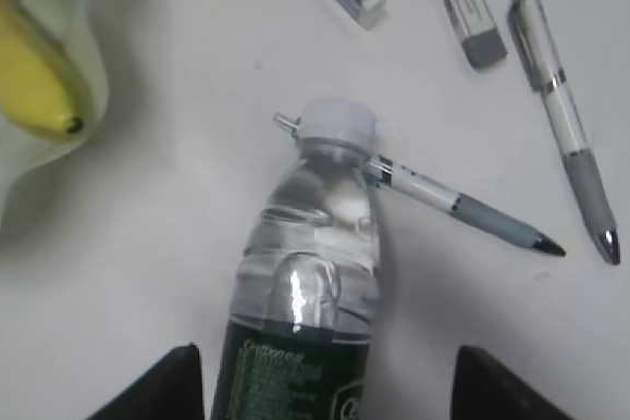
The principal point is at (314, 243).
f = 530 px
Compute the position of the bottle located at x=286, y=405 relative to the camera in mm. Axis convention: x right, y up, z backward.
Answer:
(-10, -58, -190)
